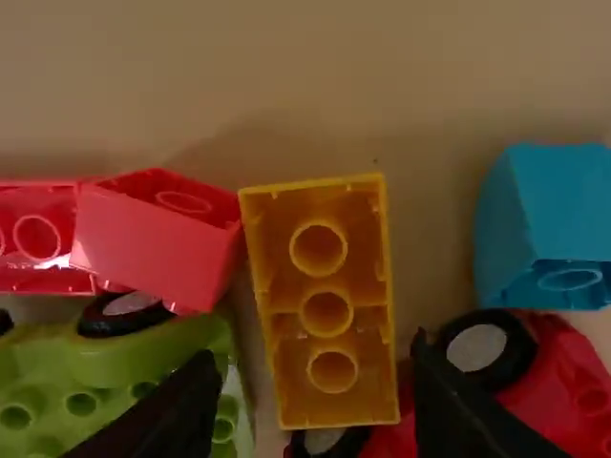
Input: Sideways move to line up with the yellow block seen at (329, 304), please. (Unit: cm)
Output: Right 0.4 cm
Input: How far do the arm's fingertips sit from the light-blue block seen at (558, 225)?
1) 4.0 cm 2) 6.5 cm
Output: 2) 6.5 cm
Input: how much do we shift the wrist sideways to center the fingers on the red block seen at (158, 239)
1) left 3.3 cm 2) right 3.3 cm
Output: 1) left 3.3 cm
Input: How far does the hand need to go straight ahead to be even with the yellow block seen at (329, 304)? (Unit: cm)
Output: 0.6 cm
